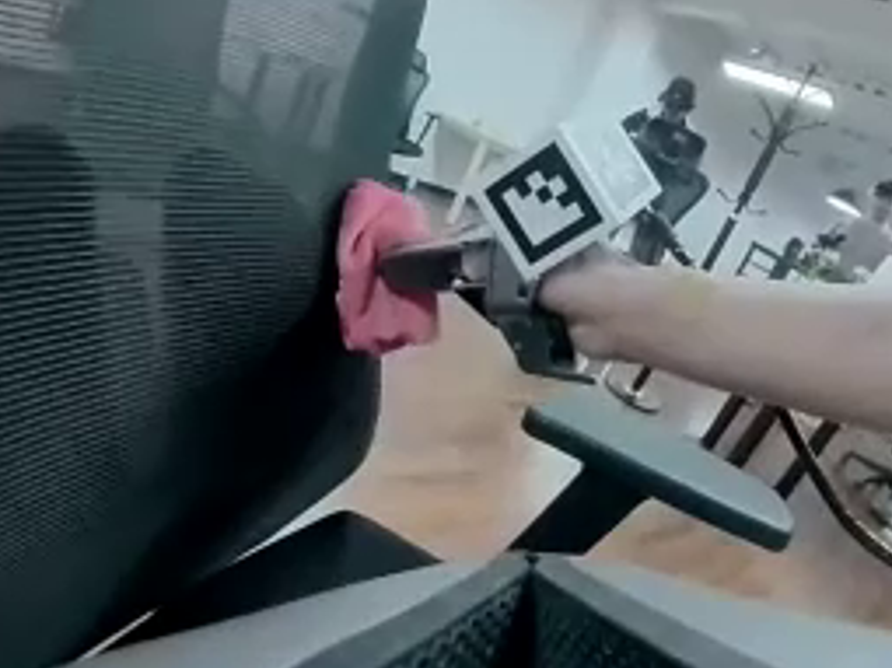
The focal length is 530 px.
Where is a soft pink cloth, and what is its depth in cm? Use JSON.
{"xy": [386, 218], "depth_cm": 37.5}
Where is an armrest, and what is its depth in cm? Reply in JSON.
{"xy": [627, 456], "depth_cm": 40.4}
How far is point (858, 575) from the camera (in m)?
1.730
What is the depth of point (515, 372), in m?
2.045
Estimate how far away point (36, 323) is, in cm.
17.7
